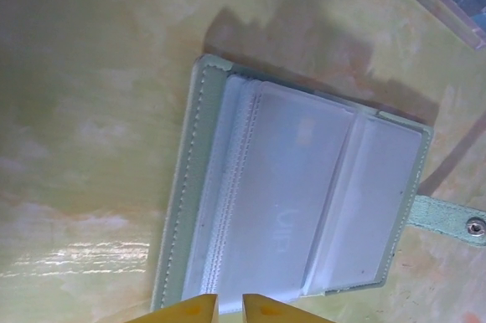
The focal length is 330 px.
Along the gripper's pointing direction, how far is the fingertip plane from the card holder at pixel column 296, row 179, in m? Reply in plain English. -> In the pointing direction, the distance still to close between the jaws and the card holder at pixel column 296, row 179 is 0.057 m.
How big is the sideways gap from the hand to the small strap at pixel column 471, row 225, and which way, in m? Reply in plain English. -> The side-to-side move that centers the gripper on the small strap at pixel column 471, row 225 is 0.145 m right.
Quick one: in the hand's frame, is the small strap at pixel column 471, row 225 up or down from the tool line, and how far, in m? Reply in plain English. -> The up/down move of the end effector in its own frame that lines it up with the small strap at pixel column 471, row 225 is 0.043 m down.
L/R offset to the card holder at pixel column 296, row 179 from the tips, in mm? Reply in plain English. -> To line the gripper up with the card holder at pixel column 296, row 179, it needs to move 28 mm right.
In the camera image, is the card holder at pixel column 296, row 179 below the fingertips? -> No.
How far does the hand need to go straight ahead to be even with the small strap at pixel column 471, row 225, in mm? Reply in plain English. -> The small strap at pixel column 471, row 225 lies ahead of the gripper tips, along the gripper axis, by 94 mm.
